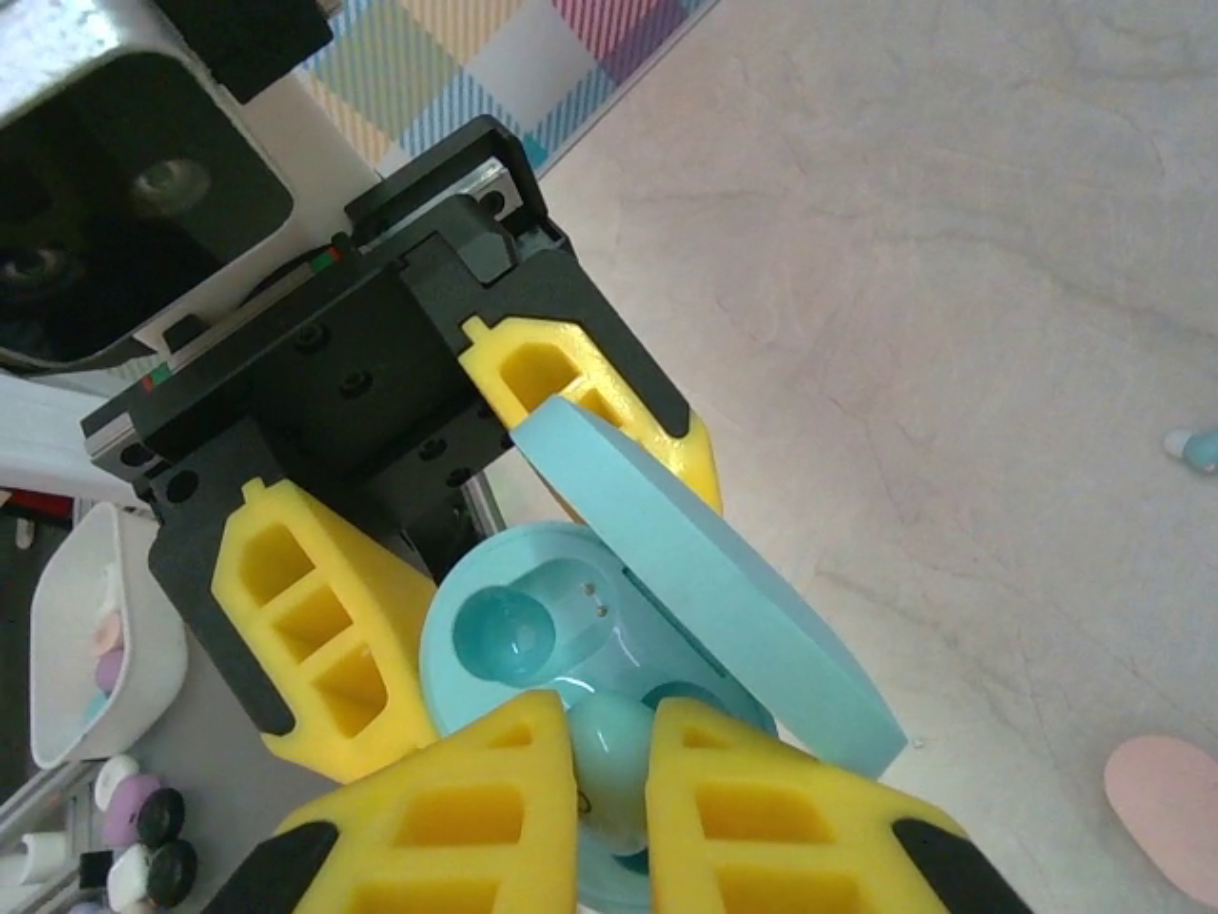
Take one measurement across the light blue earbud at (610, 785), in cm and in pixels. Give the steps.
Physical size ≈ 1.8 cm
Opposite edges: (610, 692), (610, 850)
Apparent size = 850 - 692 = 158 px
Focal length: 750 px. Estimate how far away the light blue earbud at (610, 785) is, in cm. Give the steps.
Depth = focal length × physical size / apparent size = 750 × 1.8 / 158 = 8.5 cm
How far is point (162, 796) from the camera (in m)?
0.626
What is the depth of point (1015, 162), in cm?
40.6
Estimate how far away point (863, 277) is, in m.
0.437
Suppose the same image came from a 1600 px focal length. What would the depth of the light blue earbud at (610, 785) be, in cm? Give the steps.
Depth = focal length × physical size / apparent size = 1600 × 1.8 / 158 = 18.2 cm
